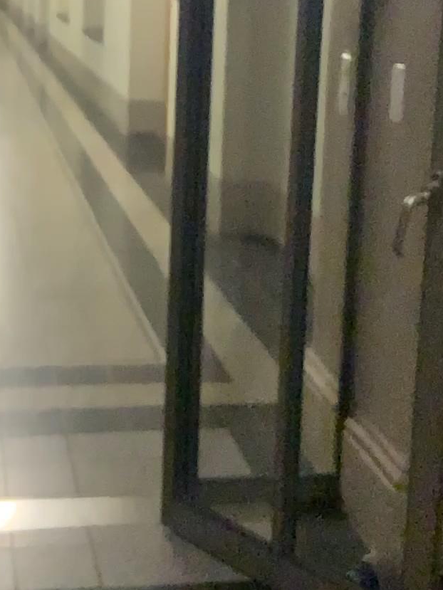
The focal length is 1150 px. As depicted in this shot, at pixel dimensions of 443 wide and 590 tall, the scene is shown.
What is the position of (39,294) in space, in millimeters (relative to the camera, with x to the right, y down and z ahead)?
(-771, -1, 4867)

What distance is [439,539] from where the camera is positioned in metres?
2.97

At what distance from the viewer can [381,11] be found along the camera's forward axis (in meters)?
2.86

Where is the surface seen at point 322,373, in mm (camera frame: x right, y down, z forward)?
(246, 192, 2923)

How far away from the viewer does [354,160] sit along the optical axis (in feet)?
10.0

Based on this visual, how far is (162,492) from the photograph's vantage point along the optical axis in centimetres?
328

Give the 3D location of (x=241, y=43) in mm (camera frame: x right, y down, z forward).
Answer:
(86, -990, 4485)

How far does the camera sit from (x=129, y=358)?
432 cm

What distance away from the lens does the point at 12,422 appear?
370 cm

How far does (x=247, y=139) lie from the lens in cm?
447

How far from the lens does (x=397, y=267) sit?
2966 millimetres

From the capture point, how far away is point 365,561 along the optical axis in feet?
9.34
